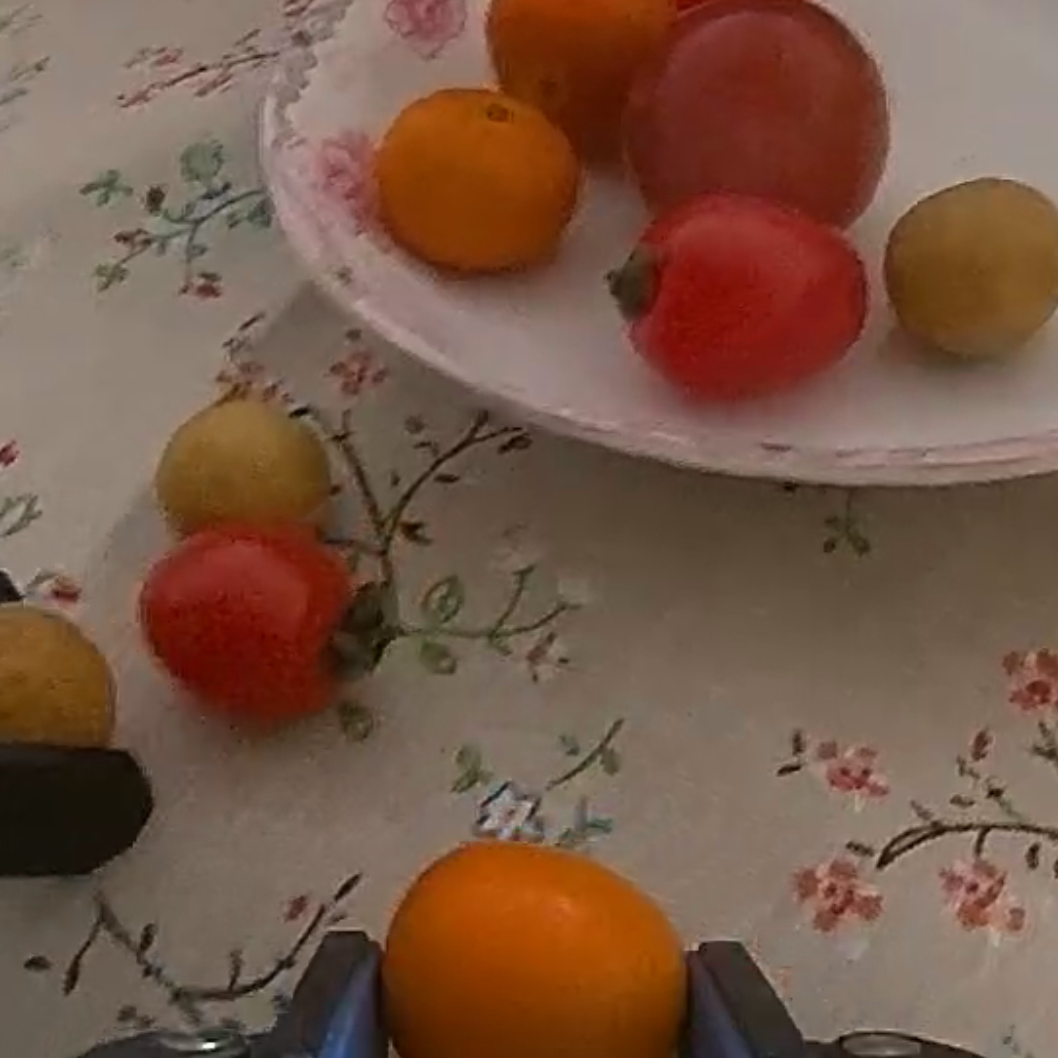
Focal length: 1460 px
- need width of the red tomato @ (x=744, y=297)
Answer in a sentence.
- A gripper closing on the red tomato @ (x=744, y=297) needs an opening of about 3.4 cm.
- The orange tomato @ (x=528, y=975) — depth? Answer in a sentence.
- The orange tomato @ (x=528, y=975) has a depth from the camera of 13.1 cm.
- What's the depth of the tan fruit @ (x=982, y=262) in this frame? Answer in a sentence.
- In this image, the depth of the tan fruit @ (x=982, y=262) is roughly 19.9 cm.
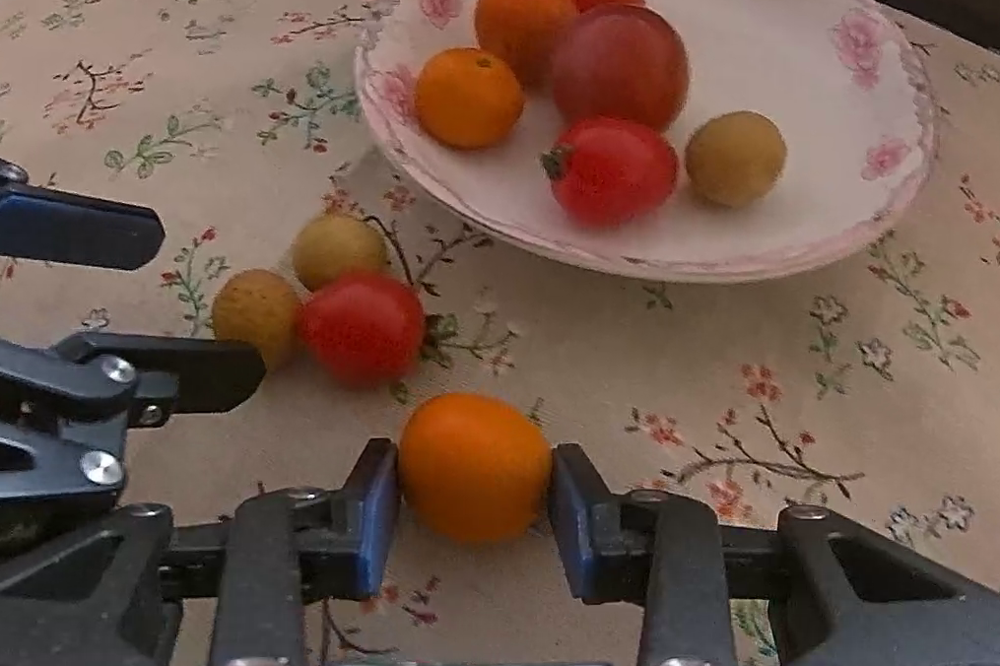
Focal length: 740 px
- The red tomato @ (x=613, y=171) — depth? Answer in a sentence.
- The red tomato @ (x=613, y=171) has a depth from the camera of 18.6 cm.
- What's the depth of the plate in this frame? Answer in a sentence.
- In this image, the depth of the plate is roughly 24.0 cm.
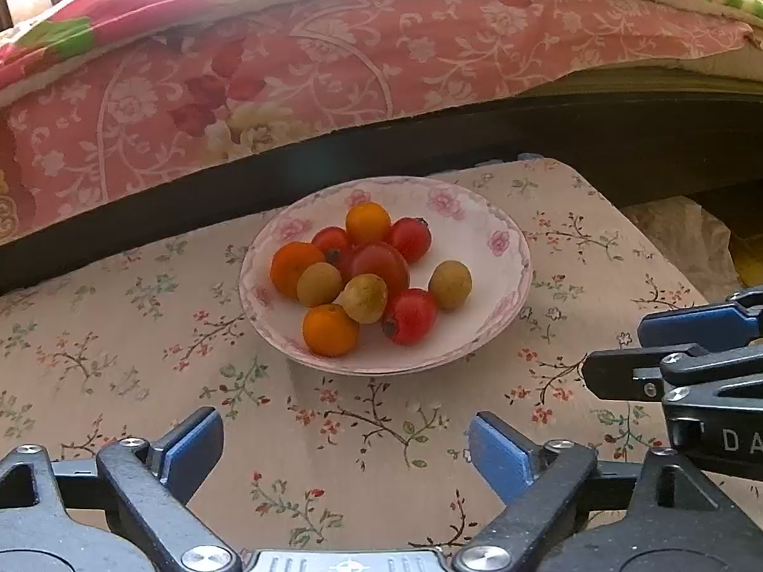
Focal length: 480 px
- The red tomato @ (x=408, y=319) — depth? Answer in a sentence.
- The red tomato @ (x=408, y=319) has a depth from the camera of 25.8 cm.
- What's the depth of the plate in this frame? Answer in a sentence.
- In this image, the depth of the plate is roughly 32.2 cm.
